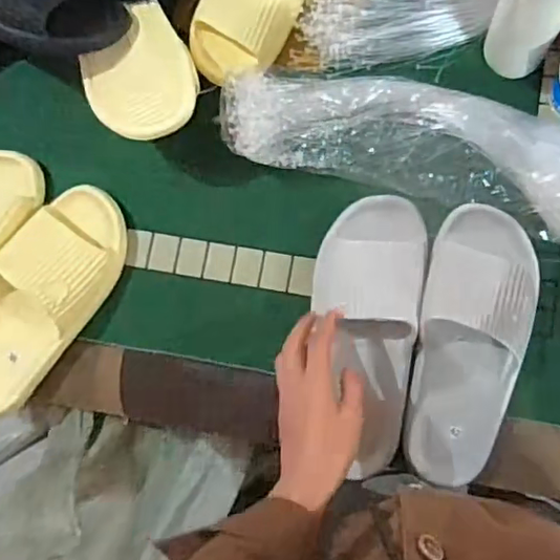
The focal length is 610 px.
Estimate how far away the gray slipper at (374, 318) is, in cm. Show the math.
Opposite edges: (388, 194), (350, 479)
Physical span across the line of sight ≈ 28.4 cm
Apparent span = √((388 − 350)² + (479 − 194)²) = 288 px
Depth = focal length × physical span / apparent span = 610 × 28.4 / 288 = 60.2 cm
